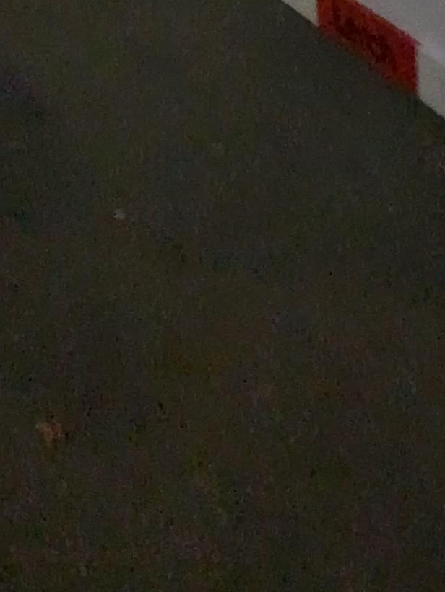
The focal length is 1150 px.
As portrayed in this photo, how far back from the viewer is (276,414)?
198cm

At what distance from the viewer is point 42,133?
2.75 metres

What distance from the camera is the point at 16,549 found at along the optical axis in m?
1.83

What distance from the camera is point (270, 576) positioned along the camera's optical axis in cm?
173

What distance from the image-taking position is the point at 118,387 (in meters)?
2.08

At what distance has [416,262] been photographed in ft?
7.28

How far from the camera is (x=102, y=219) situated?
2454mm

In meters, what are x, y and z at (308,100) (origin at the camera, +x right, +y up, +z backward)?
(0.20, 0.47, -2.73)

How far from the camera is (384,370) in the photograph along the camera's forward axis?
2015 millimetres

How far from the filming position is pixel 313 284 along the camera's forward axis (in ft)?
7.26
